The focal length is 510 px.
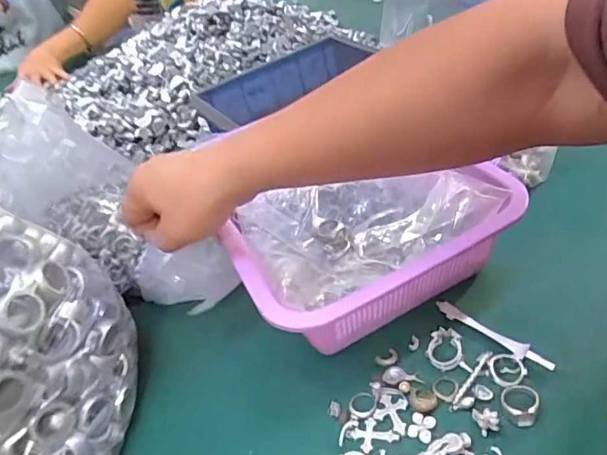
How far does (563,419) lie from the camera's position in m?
0.320

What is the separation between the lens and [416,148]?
315 mm

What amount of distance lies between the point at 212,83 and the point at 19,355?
0.527 m

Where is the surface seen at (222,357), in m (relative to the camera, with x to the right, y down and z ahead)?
(-0.064, 0.104, 0.420)

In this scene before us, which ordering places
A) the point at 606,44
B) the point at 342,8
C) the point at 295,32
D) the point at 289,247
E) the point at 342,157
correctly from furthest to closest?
the point at 342,8 > the point at 295,32 > the point at 289,247 > the point at 342,157 > the point at 606,44

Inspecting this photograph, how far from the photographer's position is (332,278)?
421mm

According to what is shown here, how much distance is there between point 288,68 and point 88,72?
0.356 metres

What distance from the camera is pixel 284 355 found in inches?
15.91

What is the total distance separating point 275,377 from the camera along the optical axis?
0.395 metres

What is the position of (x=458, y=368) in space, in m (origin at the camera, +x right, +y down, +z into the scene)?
(0.113, 0.103, 0.363)

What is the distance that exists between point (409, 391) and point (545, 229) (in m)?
0.208

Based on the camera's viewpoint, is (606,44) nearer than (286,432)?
Yes

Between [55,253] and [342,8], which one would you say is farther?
[342,8]

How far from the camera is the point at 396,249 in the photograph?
1.373 ft

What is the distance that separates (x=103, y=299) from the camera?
1.232 feet

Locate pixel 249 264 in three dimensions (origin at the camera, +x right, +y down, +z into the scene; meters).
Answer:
(-0.040, 0.028, 0.391)

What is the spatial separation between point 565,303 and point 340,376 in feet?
0.632

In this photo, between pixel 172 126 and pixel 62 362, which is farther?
pixel 172 126

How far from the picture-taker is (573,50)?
0.251 m

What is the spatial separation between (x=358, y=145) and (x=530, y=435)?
21.7 centimetres

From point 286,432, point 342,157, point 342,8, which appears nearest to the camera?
point 342,157

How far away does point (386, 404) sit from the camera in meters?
0.356

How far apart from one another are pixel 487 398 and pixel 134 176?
11.33 inches
